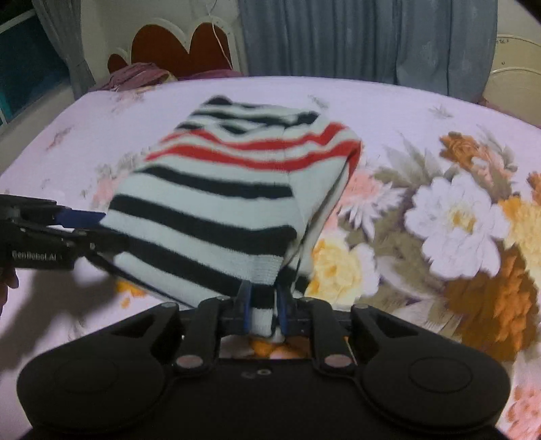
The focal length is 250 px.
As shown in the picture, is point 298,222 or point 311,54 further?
point 311,54

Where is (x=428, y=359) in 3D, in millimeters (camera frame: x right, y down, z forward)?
(43, 34, 50)

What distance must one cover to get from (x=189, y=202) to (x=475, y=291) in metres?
0.25

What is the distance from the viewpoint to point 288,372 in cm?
5.4

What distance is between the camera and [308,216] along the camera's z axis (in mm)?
189

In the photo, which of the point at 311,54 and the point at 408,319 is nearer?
the point at 408,319

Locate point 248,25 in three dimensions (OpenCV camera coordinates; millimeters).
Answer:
(-107, -1276, 1180)

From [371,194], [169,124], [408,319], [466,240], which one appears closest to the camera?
[408,319]

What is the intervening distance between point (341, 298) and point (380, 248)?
56 millimetres

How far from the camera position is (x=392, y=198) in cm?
22.6

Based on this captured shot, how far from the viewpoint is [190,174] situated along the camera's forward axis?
225mm

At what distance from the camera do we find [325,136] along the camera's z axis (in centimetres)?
25.2

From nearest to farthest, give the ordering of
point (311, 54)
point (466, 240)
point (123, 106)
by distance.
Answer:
point (466, 240), point (123, 106), point (311, 54)

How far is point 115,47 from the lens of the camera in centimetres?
154.0

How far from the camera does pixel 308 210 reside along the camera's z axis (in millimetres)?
190

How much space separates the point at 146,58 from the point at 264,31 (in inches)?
42.08

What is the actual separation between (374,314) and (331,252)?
0.12m

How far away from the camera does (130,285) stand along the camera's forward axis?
0.619 feet

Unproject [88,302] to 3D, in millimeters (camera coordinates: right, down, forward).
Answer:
(-158, 64, 179)

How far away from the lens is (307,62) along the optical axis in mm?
1245

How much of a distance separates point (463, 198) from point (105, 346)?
307 mm

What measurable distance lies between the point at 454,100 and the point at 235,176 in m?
0.50
